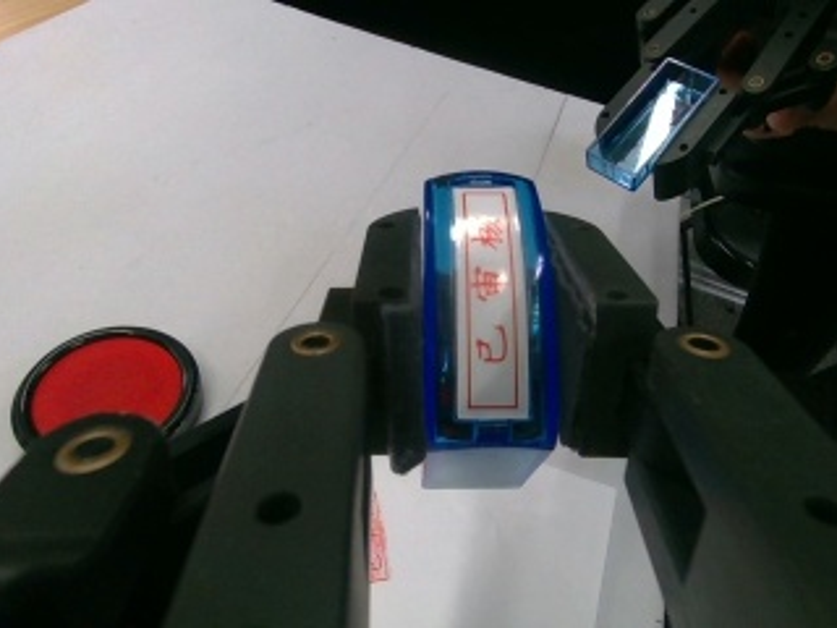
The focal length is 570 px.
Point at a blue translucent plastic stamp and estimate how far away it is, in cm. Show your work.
Location: (634, 139)
Endpoints: (607, 176), (690, 69)
Size in pixels = √((690 − 607)² + (176 − 69)²) = 135 px
Actual size ≈ 5.2 cm
Depth = focal length × actual size / size in pixels = 570 × 5.2 / 135 = 22.0 cm
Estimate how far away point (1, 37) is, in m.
0.424
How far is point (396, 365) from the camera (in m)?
0.088
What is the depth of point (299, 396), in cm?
6.8
